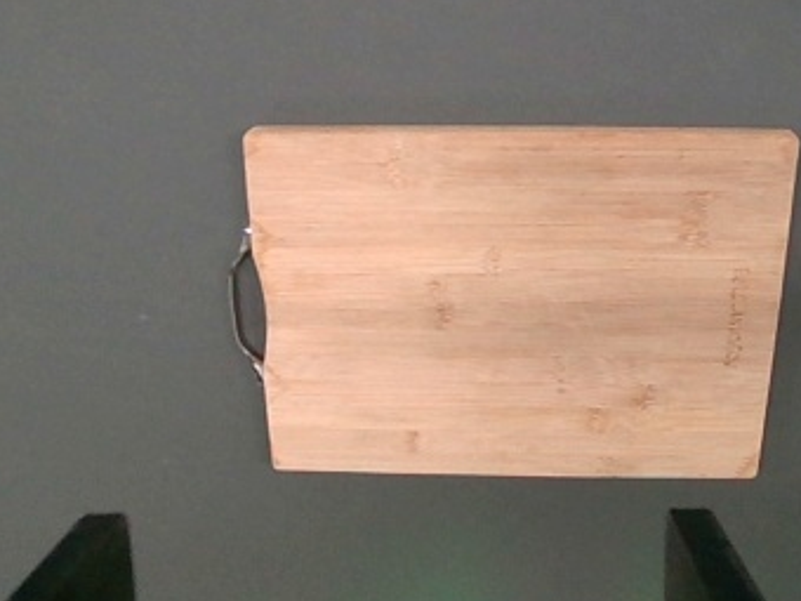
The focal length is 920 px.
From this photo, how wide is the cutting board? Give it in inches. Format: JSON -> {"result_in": 12.9}
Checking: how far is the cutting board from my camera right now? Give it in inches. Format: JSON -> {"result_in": 22.7}
